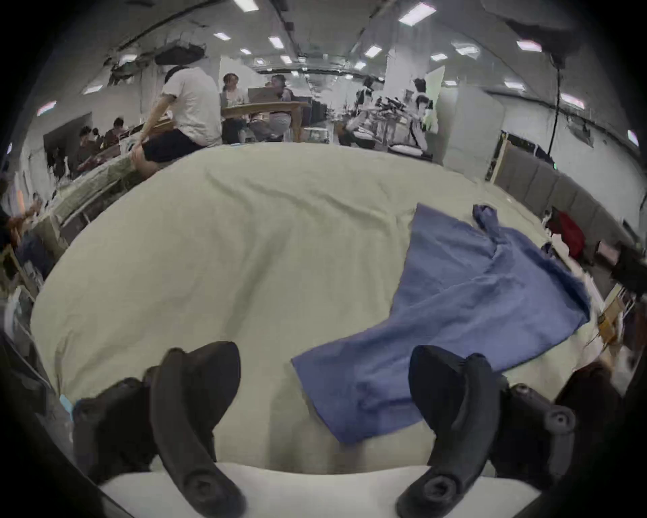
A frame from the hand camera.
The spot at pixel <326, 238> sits 0.264 metres from the camera.
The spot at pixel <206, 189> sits 0.386 metres from the camera.
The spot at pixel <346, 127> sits 3.081 metres from the camera.
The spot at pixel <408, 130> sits 2.652 metres from the camera.
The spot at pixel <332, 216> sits 0.312 metres from the camera.
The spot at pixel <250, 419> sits 0.100 metres from the camera.
